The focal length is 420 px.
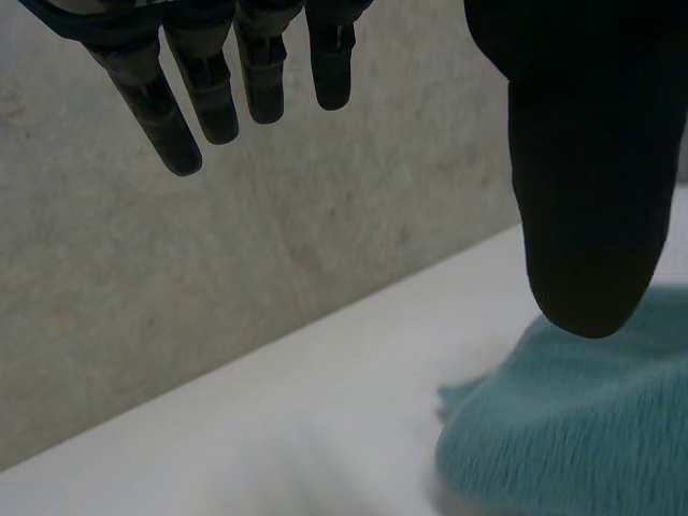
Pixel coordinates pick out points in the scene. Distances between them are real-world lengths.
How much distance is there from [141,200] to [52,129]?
5.10 inches

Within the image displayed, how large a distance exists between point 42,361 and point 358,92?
0.588 m

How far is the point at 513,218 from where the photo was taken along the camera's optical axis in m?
0.828

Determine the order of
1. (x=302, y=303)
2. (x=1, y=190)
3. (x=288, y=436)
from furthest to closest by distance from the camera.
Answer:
1. (x=302, y=303)
2. (x=1, y=190)
3. (x=288, y=436)

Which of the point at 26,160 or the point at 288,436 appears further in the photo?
the point at 26,160

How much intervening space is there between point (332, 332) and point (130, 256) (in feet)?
0.967

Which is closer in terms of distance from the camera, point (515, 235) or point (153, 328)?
point (153, 328)

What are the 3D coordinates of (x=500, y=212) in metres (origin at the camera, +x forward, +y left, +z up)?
(0.814, -0.300, 0.095)

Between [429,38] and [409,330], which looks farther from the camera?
[429,38]

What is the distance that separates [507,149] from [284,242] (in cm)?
47.6

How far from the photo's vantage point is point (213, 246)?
1.990 ft

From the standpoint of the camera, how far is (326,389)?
1.522 ft

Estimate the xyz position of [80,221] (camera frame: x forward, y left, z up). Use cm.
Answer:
(53.8, 34.0, 5.1)

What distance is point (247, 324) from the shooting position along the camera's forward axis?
63.4 centimetres

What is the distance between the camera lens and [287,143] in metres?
0.638

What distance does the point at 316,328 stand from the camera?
64.6 centimetres

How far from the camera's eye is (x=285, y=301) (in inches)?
25.81

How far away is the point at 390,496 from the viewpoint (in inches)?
11.85

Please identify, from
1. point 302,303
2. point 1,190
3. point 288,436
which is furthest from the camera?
point 302,303

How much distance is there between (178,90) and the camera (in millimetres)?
570

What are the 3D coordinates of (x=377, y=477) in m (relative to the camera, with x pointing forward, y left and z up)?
(0.322, -0.025, -0.166)

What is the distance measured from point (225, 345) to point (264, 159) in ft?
0.925

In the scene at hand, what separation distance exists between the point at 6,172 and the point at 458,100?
0.686m
